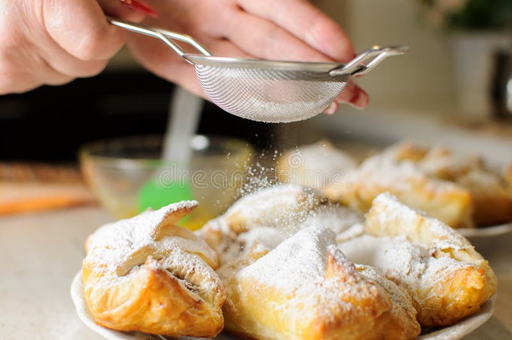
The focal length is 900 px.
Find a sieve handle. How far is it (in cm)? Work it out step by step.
Location: (160, 36)
Endpoints: (107, 18), (210, 54)
Apparent span = √((210 − 107)² + (54 − 18)²) = 109 px
Actual span ≈ 5.7 cm
Depth = focal length × actual span / apparent span = 900 × 5.7 / 109 = 47.1 cm
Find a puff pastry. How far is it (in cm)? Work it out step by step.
Location: (274, 219)
Endpoints: (198, 233), (355, 211)
Apparent span = √((355 − 198)² + (233 − 211)²) = 159 px
Actual span ≈ 8.1 cm
Depth = focal length × actual span / apparent span = 900 × 8.1 / 159 = 45.8 cm
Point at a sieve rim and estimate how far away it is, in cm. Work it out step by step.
Location: (262, 64)
Endpoints: (183, 57), (363, 66)
Apparent span = √((363 − 183)² + (66 − 57)²) = 180 px
Actual span ≈ 8.5 cm
Depth = focal length × actual span / apparent span = 900 × 8.5 / 180 = 42.5 cm
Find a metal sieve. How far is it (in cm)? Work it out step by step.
Location: (267, 79)
Endpoints: (108, 20), (405, 51)
Apparent span = √((405 − 108)² + (51 − 20)²) = 299 px
Actual span ≈ 14.6 cm
Depth = focal length × actual span / apparent span = 900 × 14.6 / 299 = 43.9 cm
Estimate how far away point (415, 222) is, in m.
0.443
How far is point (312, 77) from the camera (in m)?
0.431
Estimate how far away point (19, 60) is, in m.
0.512
